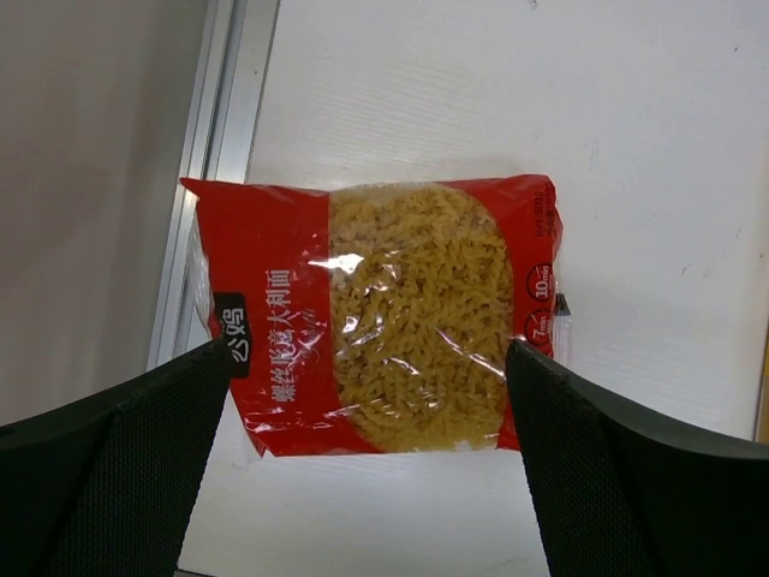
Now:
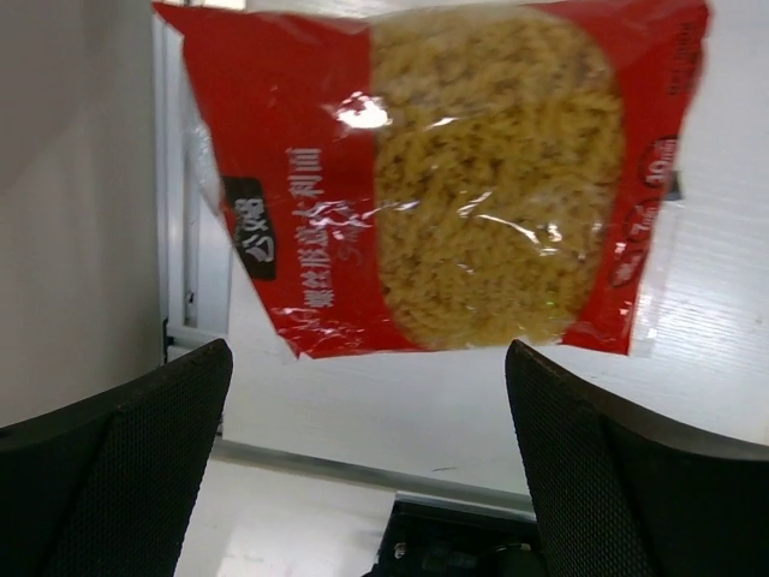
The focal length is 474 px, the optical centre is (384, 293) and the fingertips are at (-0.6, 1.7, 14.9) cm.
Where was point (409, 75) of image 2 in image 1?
[355, 221]
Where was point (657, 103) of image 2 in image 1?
[530, 241]
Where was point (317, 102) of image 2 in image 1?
[290, 240]
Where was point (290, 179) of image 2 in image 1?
[266, 292]
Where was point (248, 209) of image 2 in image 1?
[231, 317]
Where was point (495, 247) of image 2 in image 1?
[427, 349]
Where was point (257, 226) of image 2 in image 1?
[238, 331]
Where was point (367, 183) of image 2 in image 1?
[324, 295]
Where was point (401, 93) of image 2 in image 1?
[350, 233]
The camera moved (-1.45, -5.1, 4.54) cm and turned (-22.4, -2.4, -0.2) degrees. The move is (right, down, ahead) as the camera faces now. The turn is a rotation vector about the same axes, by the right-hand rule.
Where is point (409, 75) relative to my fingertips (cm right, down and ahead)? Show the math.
Same point in image 1: (355, 221)
Lens distortion: small
Corrected for the turn = (355, 221) rotated by (22.4, 2.4, 0.2) degrees = (373, 8)
Disparity in y = 8 − 75 = -67 px
Pixels from centre = 8 − 293 = -285 px
Depth = (focal length × move down − pixels from centre × move ahead) / disparity = (474 × (-5.1) − (-285) × 4.54) / (-67) = (-2417.4 − (-1293.9)) / (-67) = -1123.5 / (-67) = 16.8 cm
Right of the camera = (x − centre x) × depth / focal length = (409 − 384) × 16.8 / 474 = 0.9 cm
Down from the camera = (y − centre y) × depth / focal length = (75 − 293) × 16.8 / 474 = -7.7 cm
From the fingertips = (right, down, depth) − fingertips = (0.9, -7.7, 16.8) − (-0.6, 1.7, 14.9) = (1.5, -9.4, 1.9) cm
Between the fingers? no
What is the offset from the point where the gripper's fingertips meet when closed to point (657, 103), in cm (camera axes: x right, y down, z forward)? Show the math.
Same point in image 1: (530, 241)
Lens distortion: small
Corrected for the turn = (530, 241) rotated by (22.4, 2.4, 0.2) degrees = (574, 32)
Disparity in x = 574 − 657 = -83 px
Pixels from centre = 574 − 384 = 190 px
Depth = (focal length × move right − pixels from centre × move ahead) / disparity = (474 × (-1.45) − 190 × 4.54) / (-83) = (-687.3 − 862.6) / (-83) = -1549.9 / (-83) = 18.7 cm
Right of the camera ≈ 10.9 cm
Down from the camera ≈ -7.6 cm
From the fingertips = (right, down, depth) − fingertips = (10.9, -7.6, 18.7) − (-0.6, 1.7, 14.9) = (11.5, -9.3, 3.8) cm
Between the fingers? no
